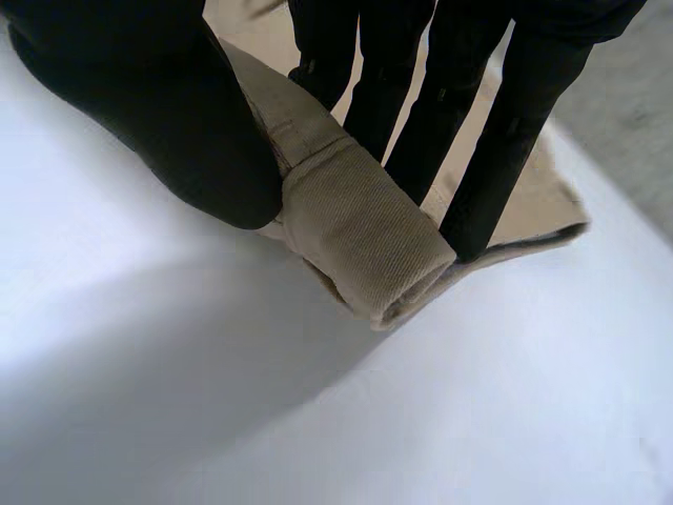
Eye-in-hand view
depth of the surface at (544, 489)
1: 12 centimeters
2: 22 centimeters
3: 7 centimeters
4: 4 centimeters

2

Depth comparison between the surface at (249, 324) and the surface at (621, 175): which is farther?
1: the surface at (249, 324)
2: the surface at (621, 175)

2

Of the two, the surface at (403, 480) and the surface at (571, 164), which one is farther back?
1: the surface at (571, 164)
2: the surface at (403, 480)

1

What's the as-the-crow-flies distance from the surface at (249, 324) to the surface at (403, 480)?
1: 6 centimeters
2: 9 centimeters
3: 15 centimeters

2

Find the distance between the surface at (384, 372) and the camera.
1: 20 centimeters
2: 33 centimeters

1

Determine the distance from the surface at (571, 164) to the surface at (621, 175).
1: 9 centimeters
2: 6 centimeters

1

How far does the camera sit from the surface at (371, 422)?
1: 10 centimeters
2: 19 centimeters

2

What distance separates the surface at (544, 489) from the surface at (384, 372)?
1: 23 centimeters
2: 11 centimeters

2

